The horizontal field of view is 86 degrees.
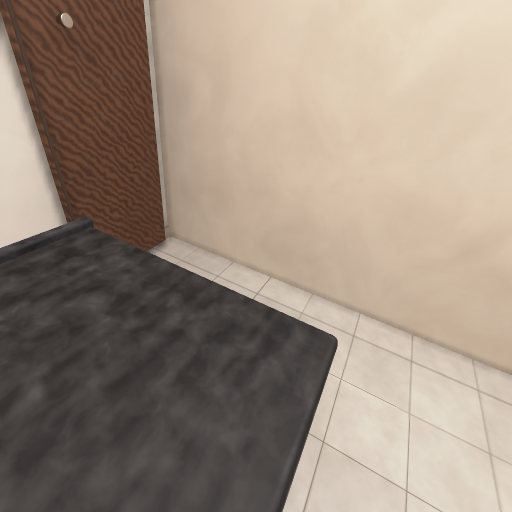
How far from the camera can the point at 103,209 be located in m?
1.486

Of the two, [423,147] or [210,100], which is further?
[210,100]

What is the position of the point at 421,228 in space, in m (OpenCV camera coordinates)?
(0.775, -0.129, 1.275)

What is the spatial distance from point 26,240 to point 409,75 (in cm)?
135.7

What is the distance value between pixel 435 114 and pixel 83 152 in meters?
1.536

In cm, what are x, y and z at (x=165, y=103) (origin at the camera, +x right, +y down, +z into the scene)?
(-53.6, -90.3, 161.2)

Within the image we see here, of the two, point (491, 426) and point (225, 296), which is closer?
point (225, 296)

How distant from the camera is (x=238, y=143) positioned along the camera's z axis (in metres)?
1.511

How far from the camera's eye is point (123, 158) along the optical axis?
4.880 feet

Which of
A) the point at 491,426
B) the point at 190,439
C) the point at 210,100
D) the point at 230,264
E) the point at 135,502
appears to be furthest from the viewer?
the point at 230,264

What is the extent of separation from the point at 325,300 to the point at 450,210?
821 millimetres

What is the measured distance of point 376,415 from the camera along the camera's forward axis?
1149 millimetres

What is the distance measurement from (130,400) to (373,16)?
4.623 feet

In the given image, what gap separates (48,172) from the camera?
1.244 m

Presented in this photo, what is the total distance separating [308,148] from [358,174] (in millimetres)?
275

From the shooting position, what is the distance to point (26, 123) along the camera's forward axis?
3.647 ft

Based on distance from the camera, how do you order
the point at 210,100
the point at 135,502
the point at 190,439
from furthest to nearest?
the point at 210,100 → the point at 190,439 → the point at 135,502

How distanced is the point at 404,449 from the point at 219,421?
3.524 feet

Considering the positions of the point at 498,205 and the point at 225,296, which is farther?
the point at 498,205

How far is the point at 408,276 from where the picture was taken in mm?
1408

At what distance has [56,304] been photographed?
488 millimetres

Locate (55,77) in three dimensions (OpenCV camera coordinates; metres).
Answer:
(-0.803, -0.715, 1.091)

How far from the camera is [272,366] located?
0.431 meters
